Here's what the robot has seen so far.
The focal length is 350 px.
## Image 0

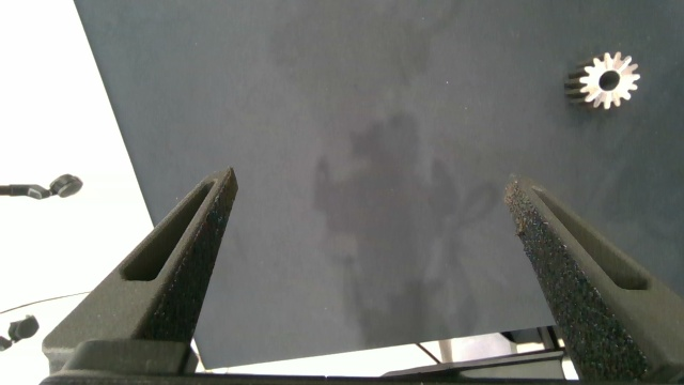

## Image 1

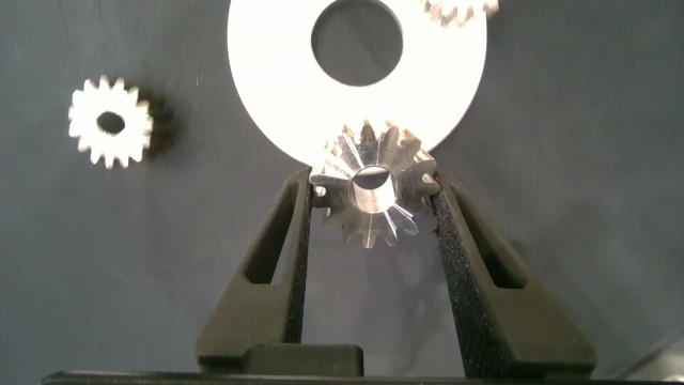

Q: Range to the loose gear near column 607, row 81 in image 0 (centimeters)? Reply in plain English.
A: In camera coordinates, the loose gear near column 607, row 81 in image 0 has a depth of 27.6 cm.
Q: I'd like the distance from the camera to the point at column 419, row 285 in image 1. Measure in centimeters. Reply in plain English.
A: Measured from the camera, the point at column 419, row 285 in image 1 is 22.0 cm away.
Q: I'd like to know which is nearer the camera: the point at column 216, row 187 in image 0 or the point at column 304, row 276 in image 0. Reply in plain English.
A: In the depth comparison of the point at column 216, row 187 in image 0 and the point at column 304, row 276 in image 0, the closer one is the point at column 216, row 187 in image 0.
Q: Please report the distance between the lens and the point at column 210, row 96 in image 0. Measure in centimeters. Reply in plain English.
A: In camera coordinates, the point at column 210, row 96 in image 0 has a depth of 33.3 cm.
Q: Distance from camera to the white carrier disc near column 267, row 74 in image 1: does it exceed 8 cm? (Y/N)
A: Y.
